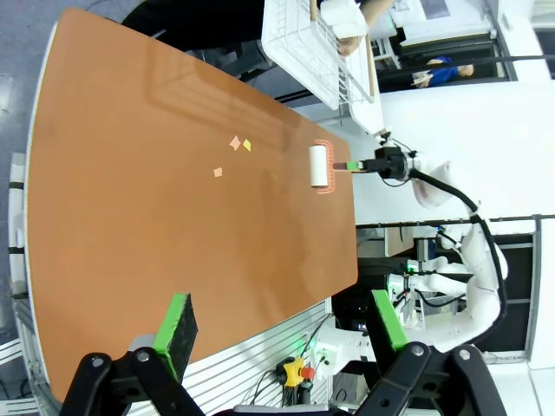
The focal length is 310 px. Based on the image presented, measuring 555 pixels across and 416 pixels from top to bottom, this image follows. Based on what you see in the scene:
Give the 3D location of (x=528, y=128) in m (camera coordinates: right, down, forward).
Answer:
(1.793, -0.600, 1.673)

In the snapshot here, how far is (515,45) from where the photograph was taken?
2.18 meters

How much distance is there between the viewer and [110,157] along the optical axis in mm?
404

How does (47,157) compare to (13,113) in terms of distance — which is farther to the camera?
(13,113)

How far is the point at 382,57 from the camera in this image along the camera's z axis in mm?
2589

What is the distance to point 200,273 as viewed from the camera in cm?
54.1

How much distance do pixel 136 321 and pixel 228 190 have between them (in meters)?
0.31

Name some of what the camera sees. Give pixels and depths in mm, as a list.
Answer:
- roller [320,167]: 761 mm
- table [131,199]: 433 mm

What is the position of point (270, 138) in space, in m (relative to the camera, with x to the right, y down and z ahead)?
(-0.018, -0.187, 0.773)

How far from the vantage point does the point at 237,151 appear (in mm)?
659

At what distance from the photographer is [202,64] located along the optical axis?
58.2 cm

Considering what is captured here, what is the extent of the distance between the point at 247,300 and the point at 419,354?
57.3 centimetres

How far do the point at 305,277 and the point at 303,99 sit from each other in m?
1.58

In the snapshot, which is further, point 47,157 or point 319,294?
point 319,294

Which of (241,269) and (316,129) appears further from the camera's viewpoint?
(316,129)

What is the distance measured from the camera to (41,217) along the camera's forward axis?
0.31 metres

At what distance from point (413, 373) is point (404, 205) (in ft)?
7.22

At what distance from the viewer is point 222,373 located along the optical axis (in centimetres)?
68.0
